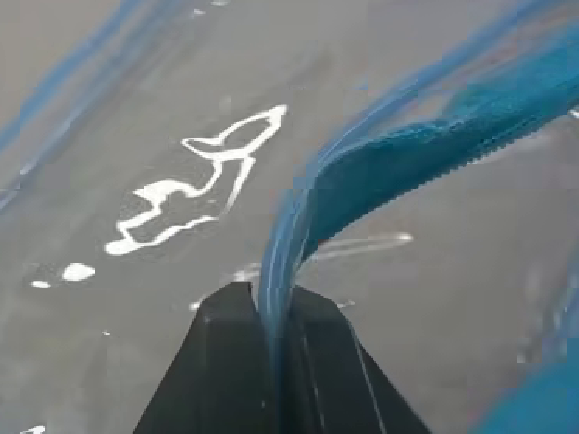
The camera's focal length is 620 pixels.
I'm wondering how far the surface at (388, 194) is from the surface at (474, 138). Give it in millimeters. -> ~16 millimeters
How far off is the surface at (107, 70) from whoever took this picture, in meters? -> ~0.209 meters
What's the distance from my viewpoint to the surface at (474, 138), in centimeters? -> ~9.6 centimeters
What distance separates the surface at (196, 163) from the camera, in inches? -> ~7.1 inches
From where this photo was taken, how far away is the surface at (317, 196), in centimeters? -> ~8.7 centimeters
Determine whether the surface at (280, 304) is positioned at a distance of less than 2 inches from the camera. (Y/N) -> N
